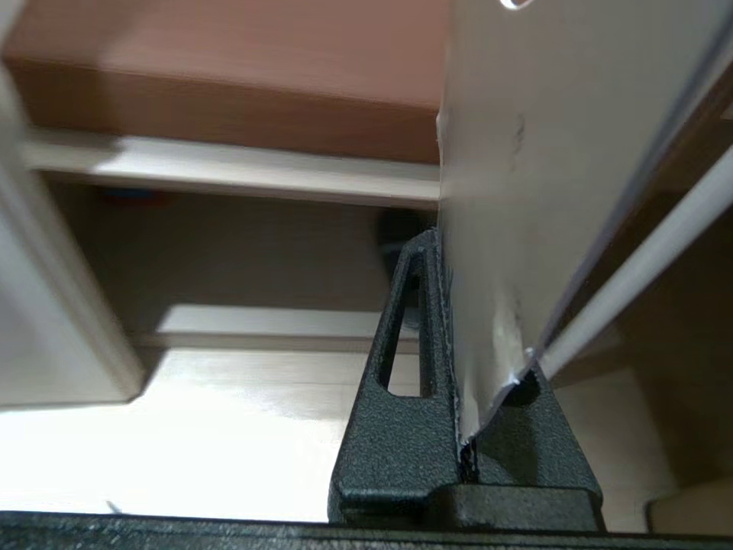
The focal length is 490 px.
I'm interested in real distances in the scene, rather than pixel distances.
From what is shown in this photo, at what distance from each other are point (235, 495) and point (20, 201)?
20.91 inches

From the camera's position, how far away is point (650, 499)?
0.862 m

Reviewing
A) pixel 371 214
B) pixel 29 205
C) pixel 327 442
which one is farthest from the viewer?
pixel 371 214

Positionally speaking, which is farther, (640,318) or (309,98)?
(640,318)

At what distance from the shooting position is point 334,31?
585 mm

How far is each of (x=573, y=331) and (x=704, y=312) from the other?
1.905 feet

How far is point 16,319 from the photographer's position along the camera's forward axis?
23.09 inches

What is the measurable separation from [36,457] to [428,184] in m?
0.703

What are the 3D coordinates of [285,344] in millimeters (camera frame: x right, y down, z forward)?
(-137, 120, 860)

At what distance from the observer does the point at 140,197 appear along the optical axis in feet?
3.050

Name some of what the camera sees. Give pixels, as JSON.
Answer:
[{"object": "sign", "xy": [514, 192]}]

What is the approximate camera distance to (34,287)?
0.540 m

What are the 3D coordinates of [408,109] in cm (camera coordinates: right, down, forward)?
(4.7, -18.3, 54.1)

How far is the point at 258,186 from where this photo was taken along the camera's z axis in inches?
21.96

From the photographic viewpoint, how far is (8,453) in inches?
29.66

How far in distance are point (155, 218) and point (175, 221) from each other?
3.7cm

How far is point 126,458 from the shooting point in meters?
0.777

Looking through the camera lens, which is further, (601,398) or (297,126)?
(601,398)
